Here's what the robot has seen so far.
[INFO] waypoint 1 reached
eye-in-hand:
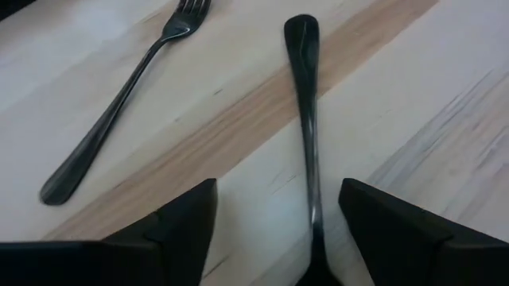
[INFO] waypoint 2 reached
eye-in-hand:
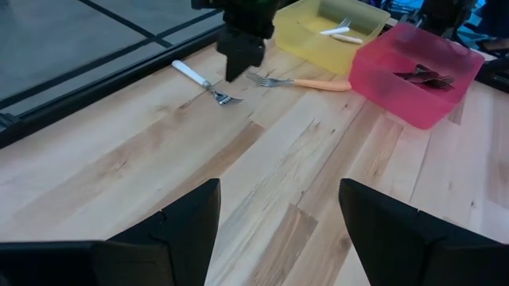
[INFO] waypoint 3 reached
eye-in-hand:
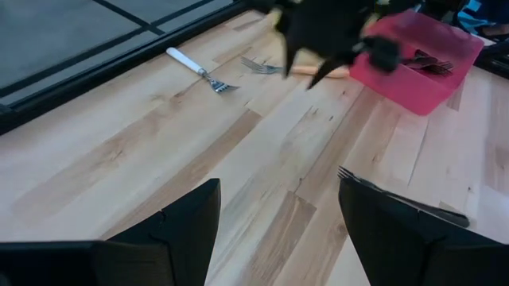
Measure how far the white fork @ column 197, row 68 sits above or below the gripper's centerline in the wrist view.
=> up: 3.0 centimeters
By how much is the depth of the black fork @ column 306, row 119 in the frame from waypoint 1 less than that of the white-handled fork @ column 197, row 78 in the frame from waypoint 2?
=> 33.9 centimeters
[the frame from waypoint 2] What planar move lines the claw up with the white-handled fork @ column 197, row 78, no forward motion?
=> left: 11.4 centimeters, then up: 1.3 centimeters
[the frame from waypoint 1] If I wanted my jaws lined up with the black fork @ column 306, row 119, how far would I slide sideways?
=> right: 1.0 centimeters
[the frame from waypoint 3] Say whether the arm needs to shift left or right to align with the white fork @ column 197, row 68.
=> left
